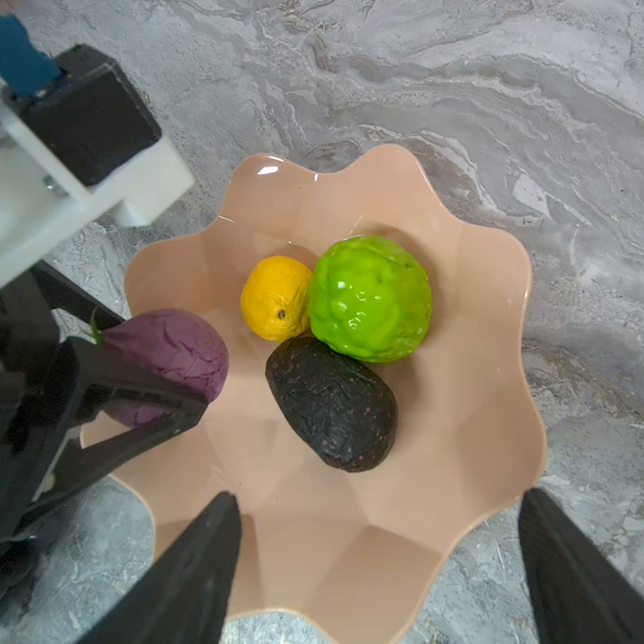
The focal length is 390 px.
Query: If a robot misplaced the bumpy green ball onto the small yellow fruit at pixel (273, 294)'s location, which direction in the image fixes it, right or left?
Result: Right
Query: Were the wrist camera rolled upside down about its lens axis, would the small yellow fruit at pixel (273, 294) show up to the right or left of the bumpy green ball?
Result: Right
